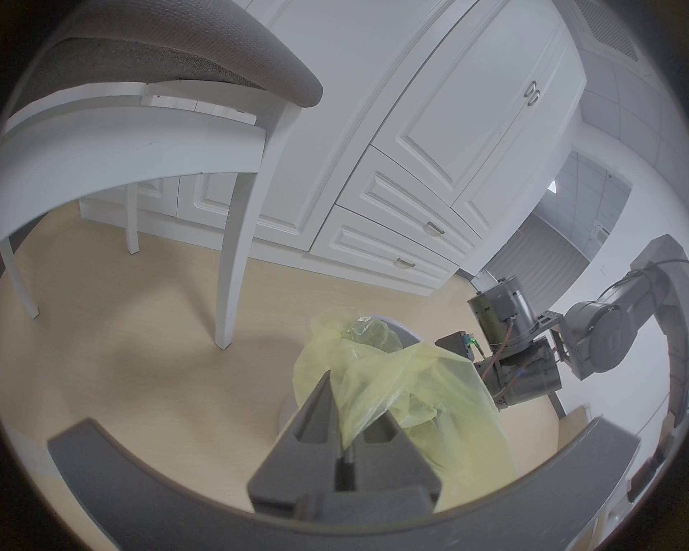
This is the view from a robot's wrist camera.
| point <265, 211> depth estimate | 457mm |
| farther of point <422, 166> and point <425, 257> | point <425, 257> |
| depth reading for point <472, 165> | 499mm |
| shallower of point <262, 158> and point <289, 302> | point <262, 158> |
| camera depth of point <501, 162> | 505mm |
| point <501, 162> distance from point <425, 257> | 505mm |
